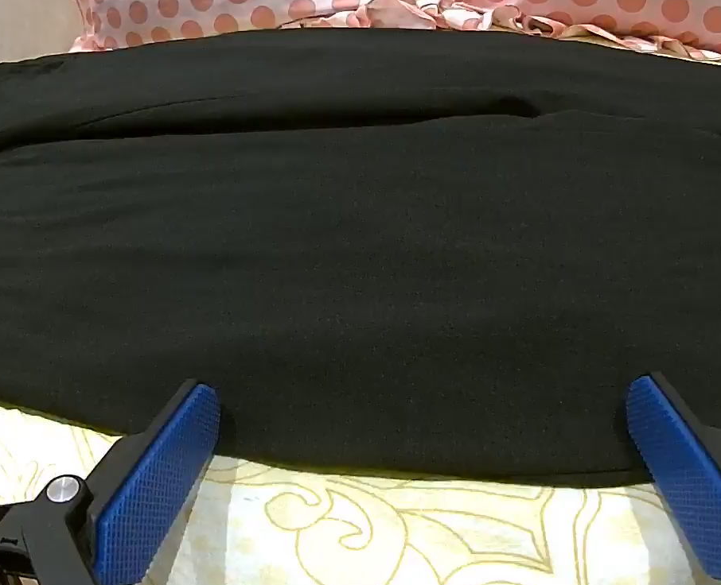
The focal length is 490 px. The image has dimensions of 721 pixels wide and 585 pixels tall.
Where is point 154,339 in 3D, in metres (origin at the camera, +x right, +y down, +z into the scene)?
(-0.064, 0.016, 0.142)

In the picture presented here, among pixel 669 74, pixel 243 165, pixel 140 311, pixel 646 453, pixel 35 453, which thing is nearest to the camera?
pixel 646 453

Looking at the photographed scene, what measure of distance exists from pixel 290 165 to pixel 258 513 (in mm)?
153

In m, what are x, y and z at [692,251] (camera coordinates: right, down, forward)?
(0.117, -0.012, 0.145)

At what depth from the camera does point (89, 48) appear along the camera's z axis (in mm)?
535

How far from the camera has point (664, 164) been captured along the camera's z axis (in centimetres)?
18.2

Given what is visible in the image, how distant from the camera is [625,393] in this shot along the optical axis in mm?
111

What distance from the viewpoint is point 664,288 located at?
13.4 centimetres

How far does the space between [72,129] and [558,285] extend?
1.020 feet

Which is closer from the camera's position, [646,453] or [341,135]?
[646,453]

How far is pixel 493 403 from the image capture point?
0.378 feet

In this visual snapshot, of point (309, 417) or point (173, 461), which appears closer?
point (173, 461)

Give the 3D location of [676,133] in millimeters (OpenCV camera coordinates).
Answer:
(155, -77, 197)

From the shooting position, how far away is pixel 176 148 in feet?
0.810

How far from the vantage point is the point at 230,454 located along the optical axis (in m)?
0.114

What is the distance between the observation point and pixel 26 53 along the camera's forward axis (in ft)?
2.186

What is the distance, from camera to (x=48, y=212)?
0.211m

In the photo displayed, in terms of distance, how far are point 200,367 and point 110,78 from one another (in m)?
0.339

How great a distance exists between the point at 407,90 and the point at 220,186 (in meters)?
0.116

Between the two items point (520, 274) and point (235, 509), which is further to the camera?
point (520, 274)

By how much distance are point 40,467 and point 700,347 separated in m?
0.190

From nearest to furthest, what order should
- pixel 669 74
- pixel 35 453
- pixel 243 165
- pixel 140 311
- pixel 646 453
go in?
pixel 646 453 < pixel 35 453 < pixel 140 311 < pixel 243 165 < pixel 669 74

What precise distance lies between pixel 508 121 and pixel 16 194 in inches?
10.95
